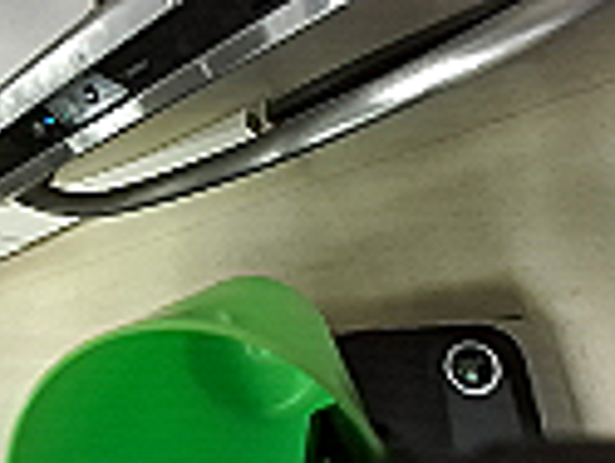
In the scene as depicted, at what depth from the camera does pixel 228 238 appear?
3.626ft

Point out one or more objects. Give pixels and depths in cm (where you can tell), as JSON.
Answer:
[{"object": "pale beige floor", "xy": [558, 209], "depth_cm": 77.5}, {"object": "dishwasher", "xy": [174, 76]}, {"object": "wide bright green bowl", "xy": [194, 381], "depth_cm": 17.5}]

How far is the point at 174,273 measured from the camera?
116.4cm

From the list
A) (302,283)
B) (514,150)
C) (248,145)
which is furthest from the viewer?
(302,283)

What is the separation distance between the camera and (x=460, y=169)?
0.87 meters

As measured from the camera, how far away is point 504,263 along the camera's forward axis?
787 millimetres

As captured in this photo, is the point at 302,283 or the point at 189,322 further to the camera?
the point at 302,283

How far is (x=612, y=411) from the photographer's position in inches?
25.95

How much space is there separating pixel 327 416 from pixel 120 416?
7.9 cm

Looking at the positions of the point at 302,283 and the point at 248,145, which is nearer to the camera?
the point at 248,145

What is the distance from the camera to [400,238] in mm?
884

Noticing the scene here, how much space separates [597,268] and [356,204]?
43.3 cm

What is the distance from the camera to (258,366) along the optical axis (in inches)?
7.13

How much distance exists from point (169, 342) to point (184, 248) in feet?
3.44

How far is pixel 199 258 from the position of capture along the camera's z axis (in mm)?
1136

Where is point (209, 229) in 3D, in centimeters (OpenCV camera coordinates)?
(-25.8, -0.7, 115.1)

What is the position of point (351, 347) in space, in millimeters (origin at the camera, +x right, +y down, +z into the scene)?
(55, 147, 570)

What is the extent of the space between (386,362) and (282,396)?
1.249 feet
